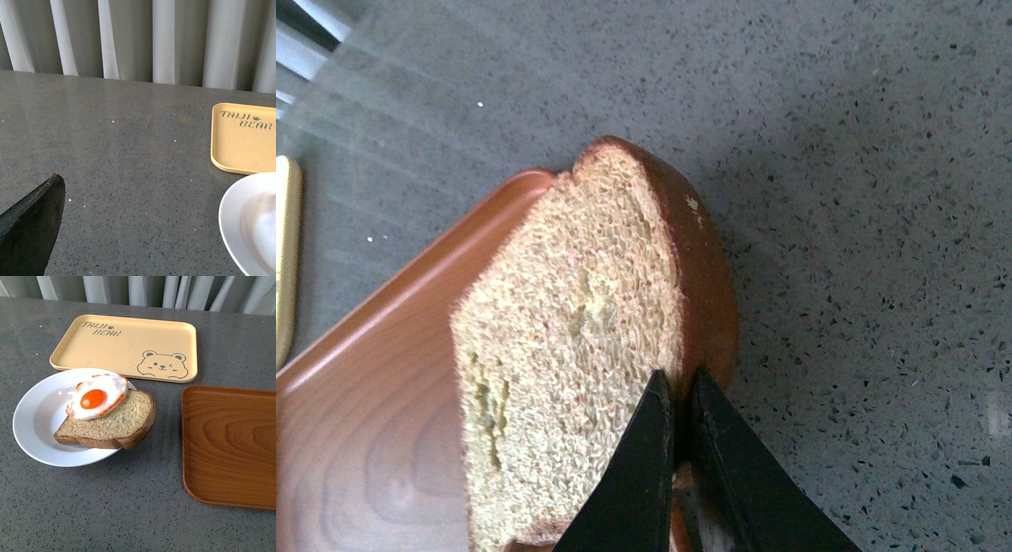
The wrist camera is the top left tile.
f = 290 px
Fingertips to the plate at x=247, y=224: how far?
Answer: The gap is 31.1 cm.
